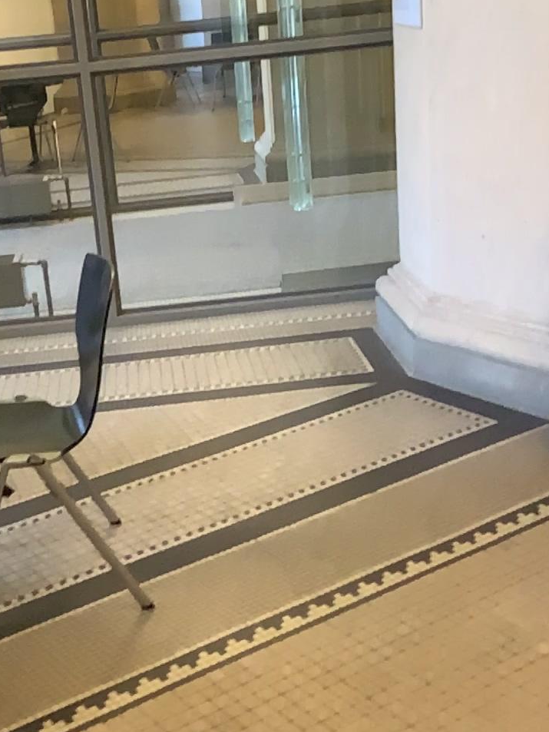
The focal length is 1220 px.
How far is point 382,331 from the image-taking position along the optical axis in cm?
473

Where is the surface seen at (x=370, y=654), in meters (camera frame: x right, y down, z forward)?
(0.22, 0.65, 2.78)

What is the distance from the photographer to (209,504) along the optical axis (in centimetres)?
358

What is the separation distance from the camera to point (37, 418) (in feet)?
11.7

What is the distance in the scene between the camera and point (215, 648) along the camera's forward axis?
2850 mm

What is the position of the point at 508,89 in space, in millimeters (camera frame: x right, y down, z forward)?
(754, -892, 3999)

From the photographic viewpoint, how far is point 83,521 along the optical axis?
309cm

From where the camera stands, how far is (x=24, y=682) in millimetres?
2729

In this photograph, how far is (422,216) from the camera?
14.6 ft

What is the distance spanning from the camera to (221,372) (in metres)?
4.66

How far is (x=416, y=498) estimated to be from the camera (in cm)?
353
